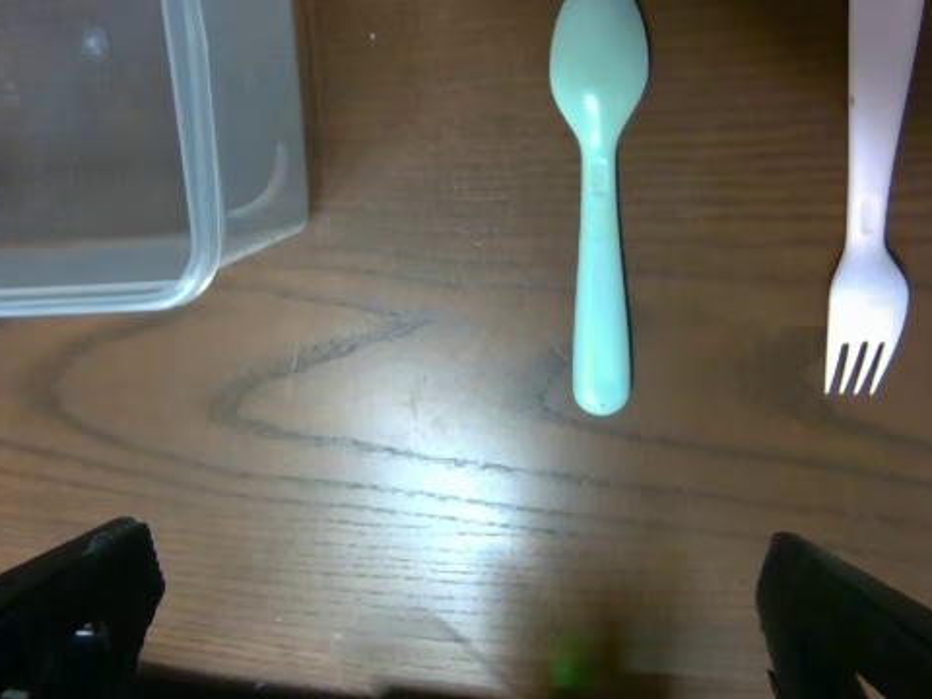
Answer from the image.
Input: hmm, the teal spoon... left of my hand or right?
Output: Right.
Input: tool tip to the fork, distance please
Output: 0.20 meters.
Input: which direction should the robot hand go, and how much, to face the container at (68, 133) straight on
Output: Left by 0.16 meters / up by 0.04 meters.
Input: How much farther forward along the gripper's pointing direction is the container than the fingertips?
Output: 0.21 meters.
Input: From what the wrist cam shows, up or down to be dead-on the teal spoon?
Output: Up.
